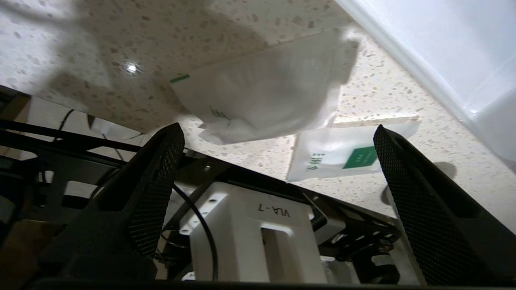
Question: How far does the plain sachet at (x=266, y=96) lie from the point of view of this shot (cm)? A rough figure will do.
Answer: 16 cm

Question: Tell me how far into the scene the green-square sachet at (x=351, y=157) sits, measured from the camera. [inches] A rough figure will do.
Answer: 8 in

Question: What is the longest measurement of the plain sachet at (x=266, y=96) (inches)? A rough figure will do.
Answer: 4 in

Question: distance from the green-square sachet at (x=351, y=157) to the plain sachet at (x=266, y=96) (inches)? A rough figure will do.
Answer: 4 in

